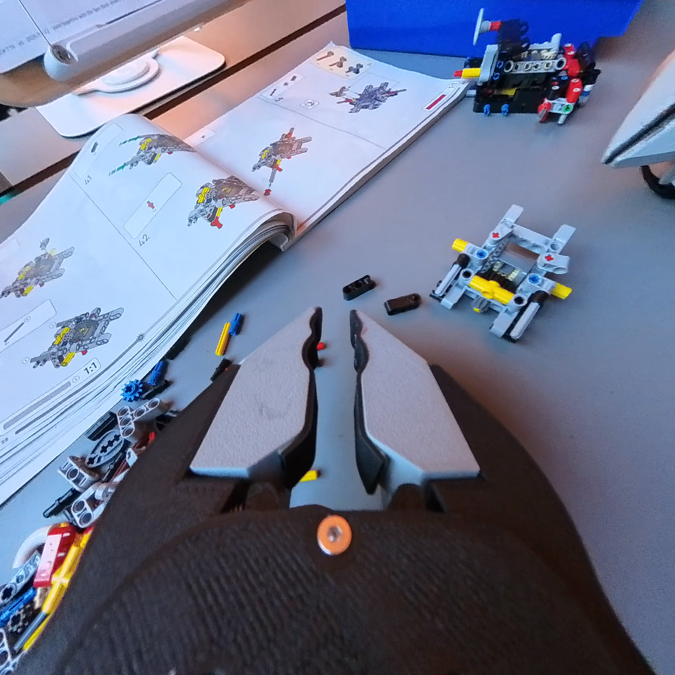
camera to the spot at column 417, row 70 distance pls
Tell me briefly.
12.8 in, roughly.
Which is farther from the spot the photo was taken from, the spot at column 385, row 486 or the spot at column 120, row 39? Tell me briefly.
Probably the spot at column 120, row 39.
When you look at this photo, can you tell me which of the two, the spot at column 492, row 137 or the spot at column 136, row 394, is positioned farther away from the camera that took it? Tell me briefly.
The spot at column 492, row 137, by depth.
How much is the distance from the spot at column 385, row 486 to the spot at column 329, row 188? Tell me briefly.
Somewhere around 9.3 in.
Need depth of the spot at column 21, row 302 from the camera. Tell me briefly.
Estimated at 8.5 in.
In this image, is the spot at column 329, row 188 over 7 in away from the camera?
Yes
